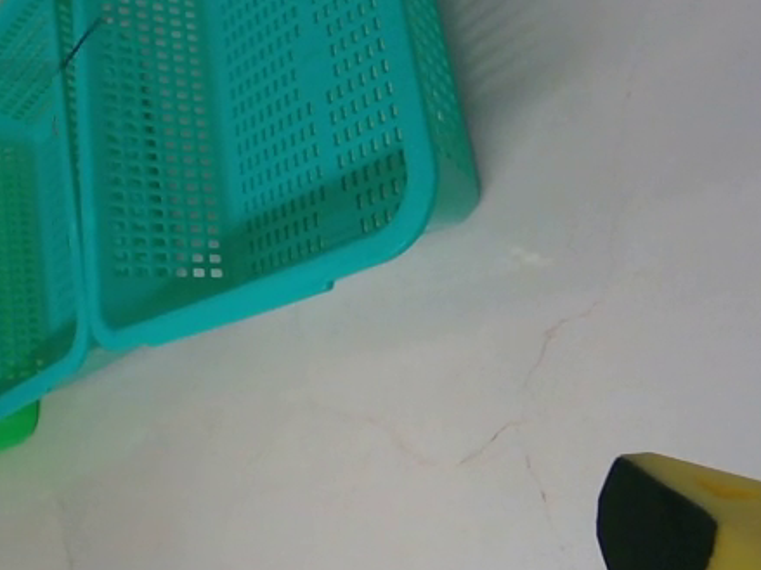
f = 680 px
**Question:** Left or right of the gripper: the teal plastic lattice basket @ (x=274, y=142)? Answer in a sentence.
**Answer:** Relative to my fingers, the teal plastic lattice basket @ (x=274, y=142) is on my left.

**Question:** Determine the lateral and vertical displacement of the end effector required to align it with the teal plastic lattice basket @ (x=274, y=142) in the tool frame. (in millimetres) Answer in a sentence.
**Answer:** It's 12 mm left and 80 mm down in the gripper's frame.

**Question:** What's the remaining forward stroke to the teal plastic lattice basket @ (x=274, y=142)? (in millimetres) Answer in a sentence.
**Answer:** The axial distance from the jaws to the teal plastic lattice basket @ (x=274, y=142) is 383 mm.

